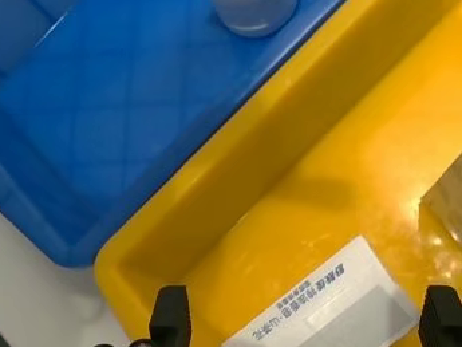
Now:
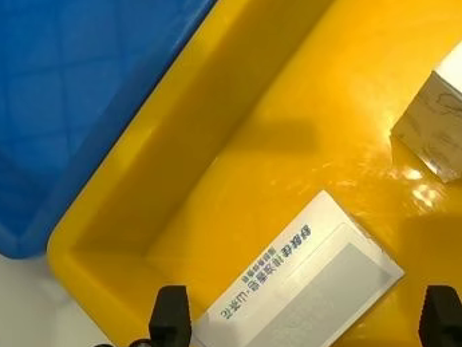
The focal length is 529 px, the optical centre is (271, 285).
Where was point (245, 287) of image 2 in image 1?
[279, 313]
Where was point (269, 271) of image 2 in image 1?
[303, 301]
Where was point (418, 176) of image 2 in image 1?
[442, 243]
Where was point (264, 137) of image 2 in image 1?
[304, 190]
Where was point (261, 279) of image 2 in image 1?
[294, 307]
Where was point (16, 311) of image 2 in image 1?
[48, 320]
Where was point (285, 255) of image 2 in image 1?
[319, 288]
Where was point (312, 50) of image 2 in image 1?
[357, 119]
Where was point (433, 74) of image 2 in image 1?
out of view
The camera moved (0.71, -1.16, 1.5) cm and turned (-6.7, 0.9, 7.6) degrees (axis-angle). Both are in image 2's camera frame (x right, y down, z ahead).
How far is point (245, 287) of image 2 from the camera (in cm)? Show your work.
Match in image 1: (279, 313)
Lens distortion: small
Corrected for the turn = (279, 313) rotated by (6.7, -0.9, -7.6) degrees = (270, 250)
Disparity in y = 250 - 287 = -37 px
Pixels from centre = 250 - 285 = -35 px
Depth = (focal length * move down - pixels from centre * move ahead) / disparity = (529 * (-1.16) - (-35) * 1.5) / (-37) = (-613.64 - (-52.5)) / (-37) = -561.14 / (-37) = 15.2 cm
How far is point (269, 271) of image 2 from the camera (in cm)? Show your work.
Match in image 1: (303, 301)
Lens distortion: small
Corrected for the turn = (303, 301) rotated by (6.7, -0.9, -7.6) degrees = (293, 235)
Disparity in y = 235 - 271 = -36 px
Pixels from centre = 235 - 285 = -50 px
Depth = (focal length * move down - pixels from centre * move ahead) / disparity = (529 * (-1.16) - (-50) * 1.5) / (-36) = (-613.64 - (-75)) / (-36) = -538.64 / (-36) = 15.0 cm
